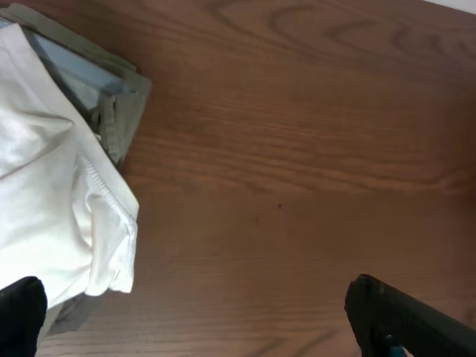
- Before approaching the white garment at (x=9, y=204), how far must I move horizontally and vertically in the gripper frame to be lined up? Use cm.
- Move the gripper 13 cm left and 4 cm down.
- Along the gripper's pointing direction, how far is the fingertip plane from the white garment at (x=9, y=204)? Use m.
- 0.12 m in the pointing direction.
